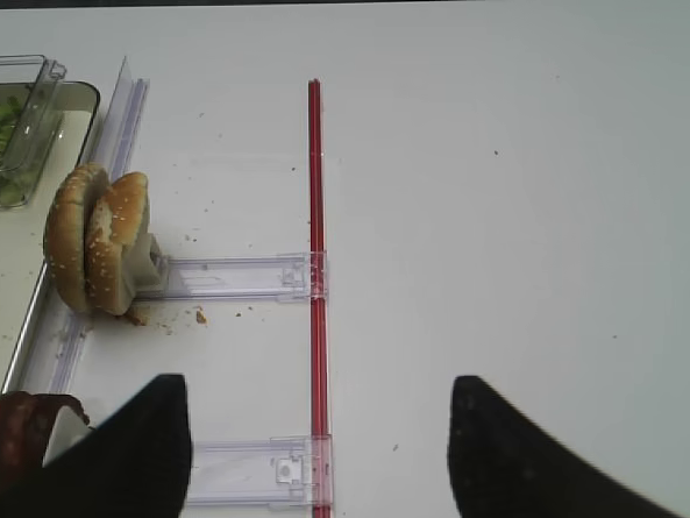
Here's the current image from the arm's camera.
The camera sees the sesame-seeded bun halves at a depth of 0.329 m.
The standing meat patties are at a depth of 0.276 m.
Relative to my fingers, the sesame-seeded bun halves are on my left.
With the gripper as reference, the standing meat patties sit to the left.
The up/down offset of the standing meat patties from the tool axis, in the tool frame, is 0.106 m down.
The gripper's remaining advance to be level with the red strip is 0.265 m.
